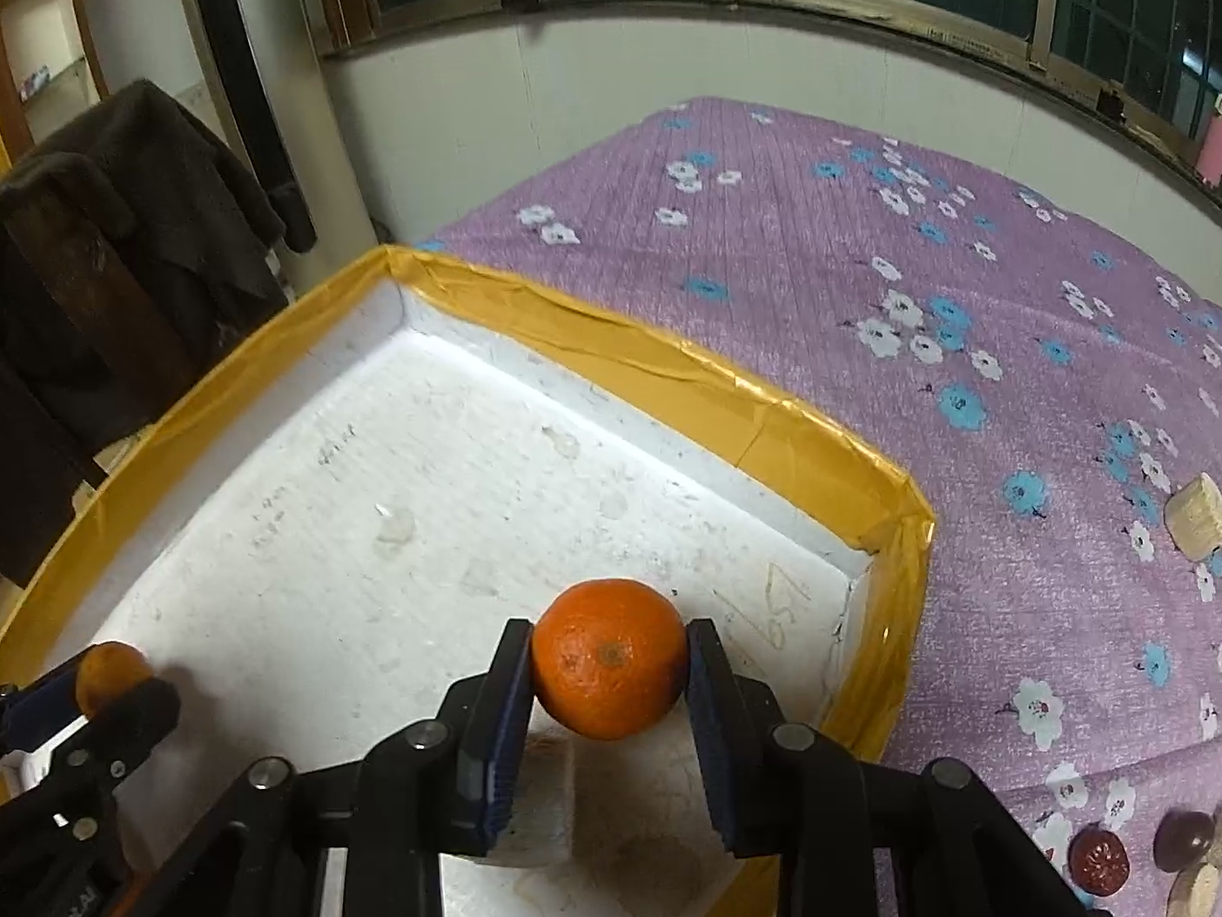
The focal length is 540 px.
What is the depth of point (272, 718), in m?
0.126
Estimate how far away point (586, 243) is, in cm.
25.5
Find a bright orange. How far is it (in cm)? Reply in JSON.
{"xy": [609, 649], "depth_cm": 9.8}
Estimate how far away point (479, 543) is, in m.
0.156
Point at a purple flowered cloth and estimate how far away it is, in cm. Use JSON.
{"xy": [1049, 381], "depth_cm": 19.0}
